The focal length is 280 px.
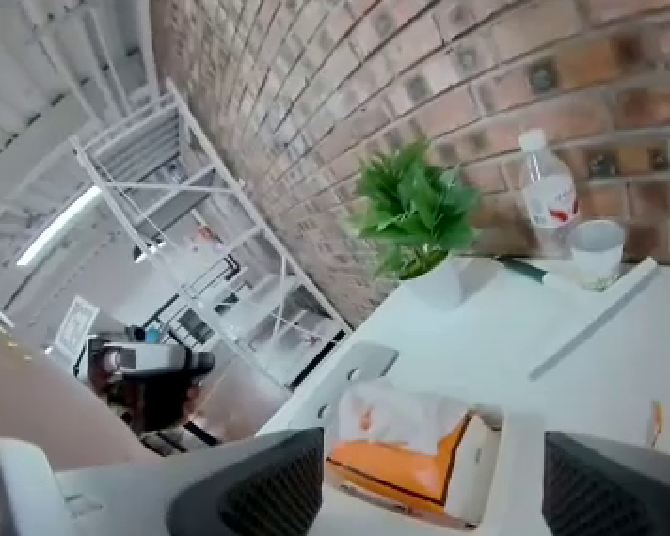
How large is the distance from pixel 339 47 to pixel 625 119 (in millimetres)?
492

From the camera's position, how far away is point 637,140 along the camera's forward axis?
0.610ft

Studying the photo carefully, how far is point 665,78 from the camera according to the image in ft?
0.42

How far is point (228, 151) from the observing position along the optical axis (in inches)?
58.71

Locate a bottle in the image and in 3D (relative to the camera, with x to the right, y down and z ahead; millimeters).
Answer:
(548, 205), at (250, -84, 276)

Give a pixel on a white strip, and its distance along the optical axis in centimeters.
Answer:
(588, 315), 23.6 centimeters

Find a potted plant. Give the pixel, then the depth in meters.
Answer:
(413,215), 0.364 meters

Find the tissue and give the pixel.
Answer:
(398,418)

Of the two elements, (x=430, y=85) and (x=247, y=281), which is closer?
(x=430, y=85)

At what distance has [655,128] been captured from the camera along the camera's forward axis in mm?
161

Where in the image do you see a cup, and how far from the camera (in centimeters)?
(597,252), 22.6 centimeters

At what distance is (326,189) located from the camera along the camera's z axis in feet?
2.93

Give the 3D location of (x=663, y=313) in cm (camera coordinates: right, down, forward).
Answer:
(35.5, 4.2, 17.3)

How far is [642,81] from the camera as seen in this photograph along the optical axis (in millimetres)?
152

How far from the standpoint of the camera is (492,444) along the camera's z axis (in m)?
0.22

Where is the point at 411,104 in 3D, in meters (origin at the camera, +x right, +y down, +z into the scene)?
(0.111, -0.281, 0.444)

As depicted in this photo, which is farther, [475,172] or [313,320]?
[313,320]

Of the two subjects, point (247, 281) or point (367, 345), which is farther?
point (247, 281)

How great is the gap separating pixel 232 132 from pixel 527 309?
4.430ft

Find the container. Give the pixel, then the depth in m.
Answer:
[484, 471], 0.198 m

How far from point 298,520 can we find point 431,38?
0.50 meters

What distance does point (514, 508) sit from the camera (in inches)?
6.35

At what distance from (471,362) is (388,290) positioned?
0.69 metres
